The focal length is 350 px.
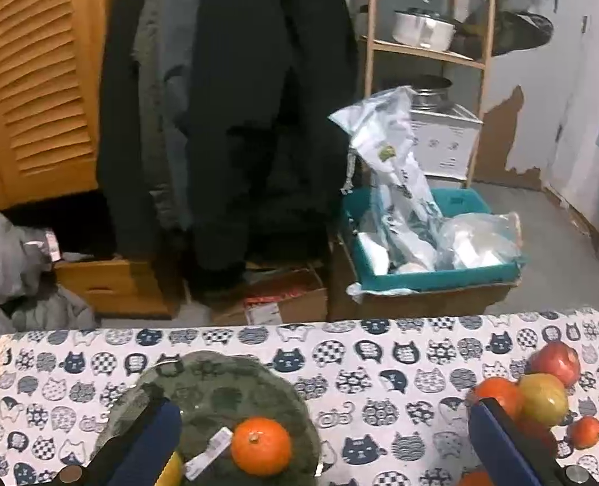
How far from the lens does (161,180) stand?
1.900ft

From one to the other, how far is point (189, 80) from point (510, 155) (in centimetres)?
173.2

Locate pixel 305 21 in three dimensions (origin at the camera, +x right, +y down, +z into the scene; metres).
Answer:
(0.003, -0.384, 0.511)

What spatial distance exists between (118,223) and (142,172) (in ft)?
0.398

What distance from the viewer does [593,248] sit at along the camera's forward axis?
1279 millimetres

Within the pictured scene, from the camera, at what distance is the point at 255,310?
76.9cm

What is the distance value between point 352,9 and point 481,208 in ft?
2.185

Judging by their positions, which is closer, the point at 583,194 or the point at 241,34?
the point at 241,34

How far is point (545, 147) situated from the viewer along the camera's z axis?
5.103ft

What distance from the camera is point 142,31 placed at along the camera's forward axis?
45.5 centimetres

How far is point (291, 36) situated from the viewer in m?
0.517

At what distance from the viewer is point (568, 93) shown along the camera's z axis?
134.3 cm

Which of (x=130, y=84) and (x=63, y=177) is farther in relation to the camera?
(x=63, y=177)

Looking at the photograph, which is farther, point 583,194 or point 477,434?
point 583,194

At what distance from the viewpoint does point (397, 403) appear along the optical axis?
1.153ft

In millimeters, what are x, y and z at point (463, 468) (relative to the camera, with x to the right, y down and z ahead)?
(181, 244, 295)

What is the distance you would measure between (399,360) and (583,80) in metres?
1.905
